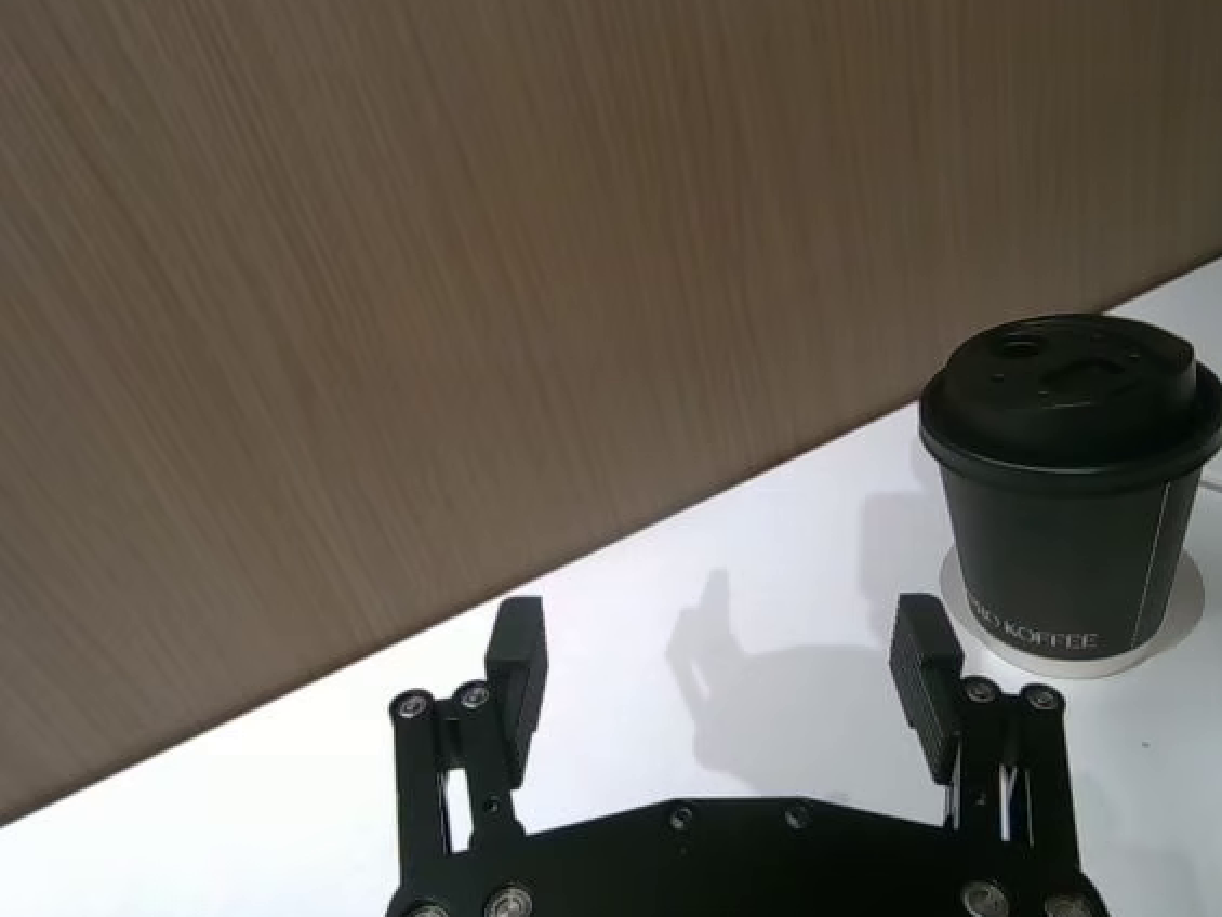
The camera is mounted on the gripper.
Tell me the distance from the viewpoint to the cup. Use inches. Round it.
approx. 9 inches
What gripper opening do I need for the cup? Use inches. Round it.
approx. 3 inches
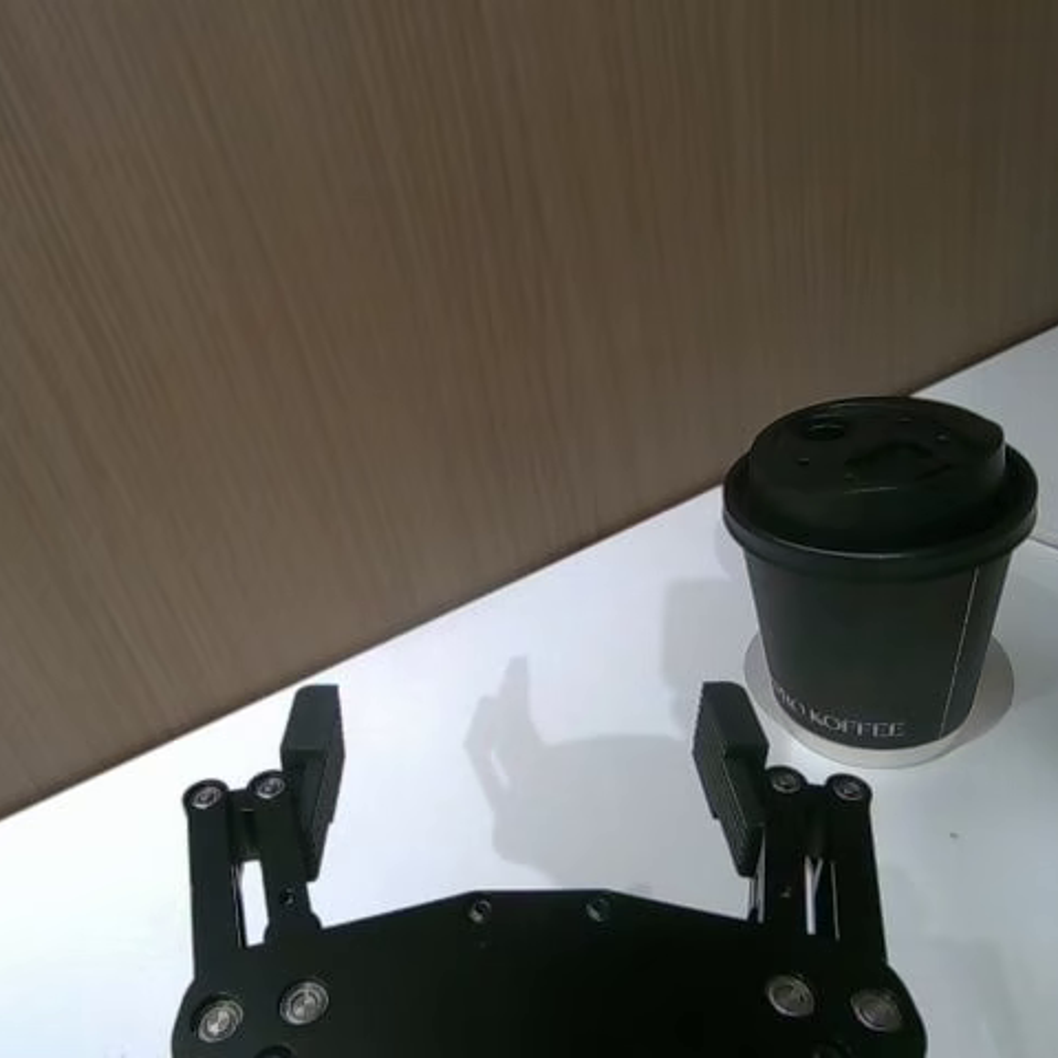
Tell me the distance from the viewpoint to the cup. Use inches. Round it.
approx. 9 inches
